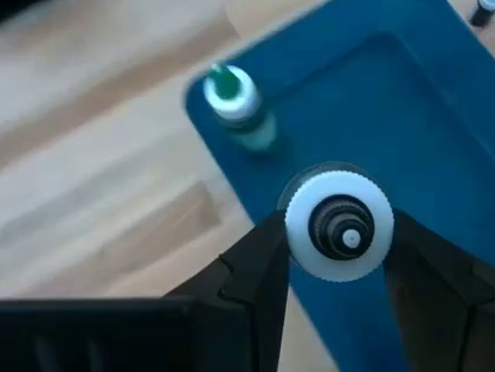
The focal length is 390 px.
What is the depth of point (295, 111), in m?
0.313
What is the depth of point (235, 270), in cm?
7.0
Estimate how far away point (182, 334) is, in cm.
3.6
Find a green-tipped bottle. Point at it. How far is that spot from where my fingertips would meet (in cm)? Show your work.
Where the fingertips would meet: at (340, 229), depth ≈ 11.0 cm
Green-tipped bottle: at (232, 94), depth ≈ 21.2 cm
Ahead = object depth - fingertip depth = 21.2 - 11.0 = 10.2 cm
Right of the fingertips ≈ -5.0 cm
Down from the fingertips ≈ -5.7 cm
Total distance = sqrt(ahead^2 + right^2 + down^2) = sqrt(10.2^2 + (-5.0)^2 + (-5.7)^2) = 12.7 cm
